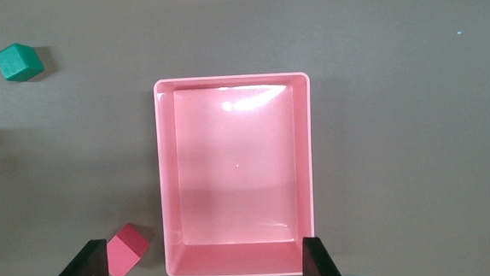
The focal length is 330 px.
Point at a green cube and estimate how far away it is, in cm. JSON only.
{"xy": [19, 64], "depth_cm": 56.8}
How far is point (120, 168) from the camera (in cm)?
62.4
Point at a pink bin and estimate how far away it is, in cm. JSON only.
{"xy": [234, 134], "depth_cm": 60.8}
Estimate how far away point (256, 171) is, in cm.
61.1
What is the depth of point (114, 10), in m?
0.602
